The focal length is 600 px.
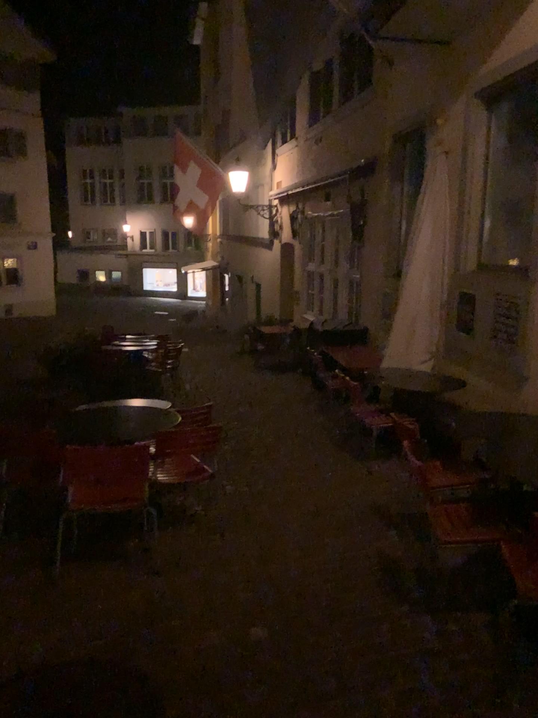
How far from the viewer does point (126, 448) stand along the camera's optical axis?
3.24m

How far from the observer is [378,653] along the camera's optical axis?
256 cm

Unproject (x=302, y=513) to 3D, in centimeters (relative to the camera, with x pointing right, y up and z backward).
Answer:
(24, -114, -418)

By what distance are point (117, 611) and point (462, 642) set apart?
161cm

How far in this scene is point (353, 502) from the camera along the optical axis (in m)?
4.35

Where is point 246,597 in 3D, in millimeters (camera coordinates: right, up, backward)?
(-109, -1263, -3059)

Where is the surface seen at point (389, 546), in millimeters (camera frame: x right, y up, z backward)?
(733, -1179, -3592)

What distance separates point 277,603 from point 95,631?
882mm

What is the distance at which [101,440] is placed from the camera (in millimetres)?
3471

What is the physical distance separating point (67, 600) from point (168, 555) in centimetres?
68

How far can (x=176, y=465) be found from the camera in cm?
364

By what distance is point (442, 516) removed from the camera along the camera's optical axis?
9.66 ft

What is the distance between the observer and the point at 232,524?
13.1 ft

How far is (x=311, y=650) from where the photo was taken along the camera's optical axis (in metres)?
2.61

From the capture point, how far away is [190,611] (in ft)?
9.55
